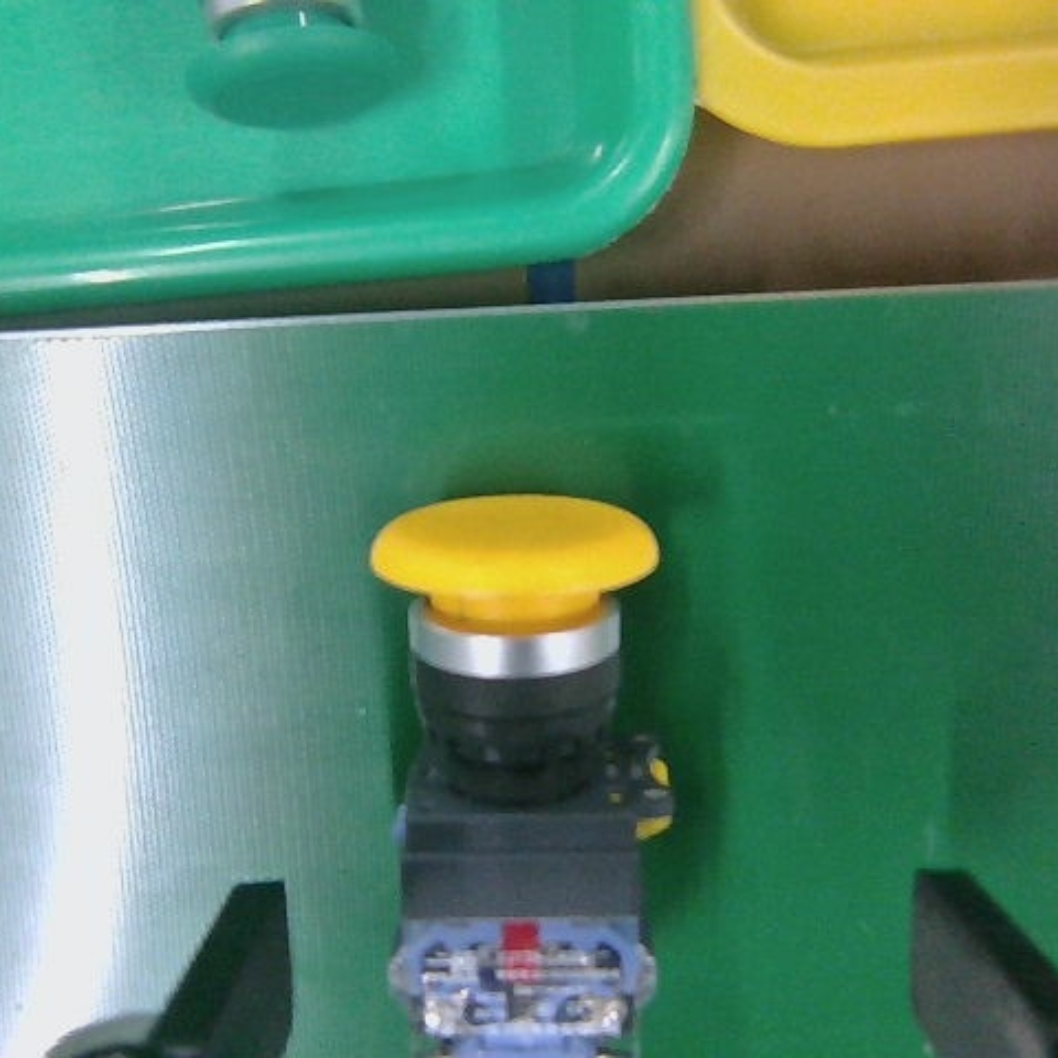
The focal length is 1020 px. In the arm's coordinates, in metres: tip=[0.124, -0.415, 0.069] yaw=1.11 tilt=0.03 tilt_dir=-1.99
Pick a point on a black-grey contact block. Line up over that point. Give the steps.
Black-grey contact block: pixel (519, 862)
Spot straight below the gripper: (595, 905)
Error right in the picture: about -0.011 m
Error up in the picture: about 0.013 m
Picture right, in the arm's axes = (cos(yaw), sin(yaw)) = (cos(1.11), sin(1.11)) = (0.445, 0.896)
Picture up, in the arm's axes = (-sin(yaw), cos(yaw)) = (-0.896, 0.445)
Move = error right * picture right + error up * picture up = -0.011 * (0.445, 0.896) + 0.013 * (-0.896, 0.445) = (-0.017, -0.004) m
Goal = tip + move = (0.124, -0.415) + (-0.017, -0.004) = (0.107, -0.419) m
Distance to move = sqrt((-0.017)^2 + (-0.004)^2) = 0.017 m
Already lined up (within 0.02 m)? 0.017 < 0.02, so yes
